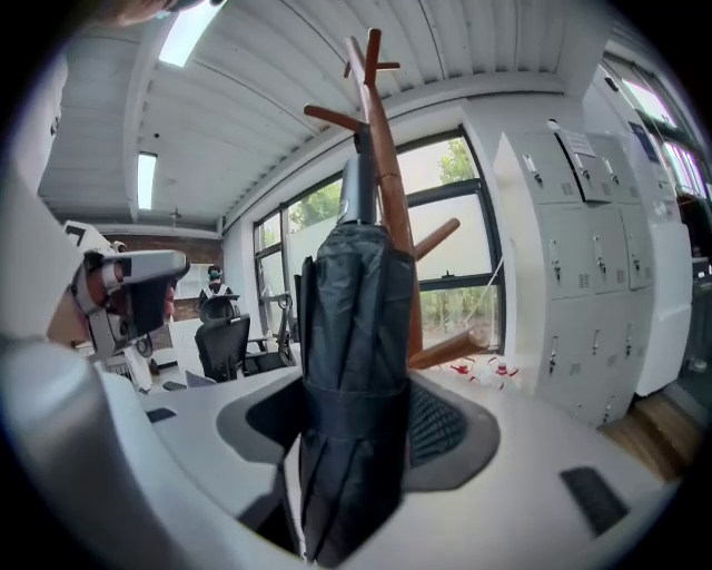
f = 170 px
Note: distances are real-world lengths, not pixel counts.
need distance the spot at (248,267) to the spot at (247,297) 55.8 cm.
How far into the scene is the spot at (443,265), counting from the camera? 142.6 cm.
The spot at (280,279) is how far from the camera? 261.9 cm.
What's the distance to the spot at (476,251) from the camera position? 127.1 cm.
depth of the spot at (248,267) 278.9 cm.
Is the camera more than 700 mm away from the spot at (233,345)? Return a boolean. True
